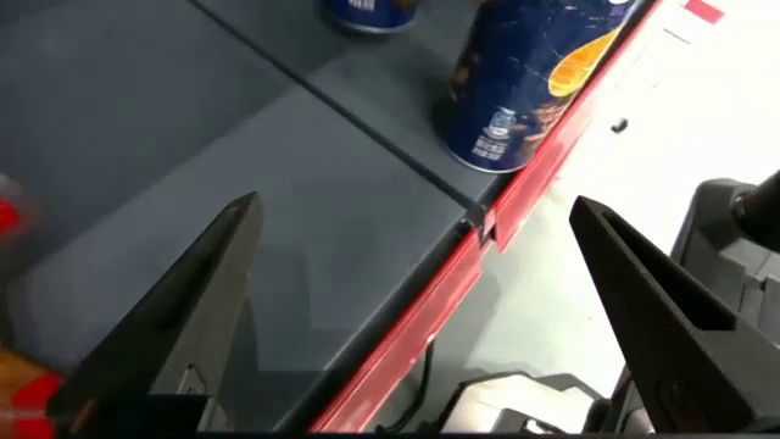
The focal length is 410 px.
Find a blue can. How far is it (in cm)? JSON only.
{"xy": [540, 40], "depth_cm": 17.8}
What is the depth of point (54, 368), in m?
0.166
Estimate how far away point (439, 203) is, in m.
0.233
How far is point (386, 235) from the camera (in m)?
0.219
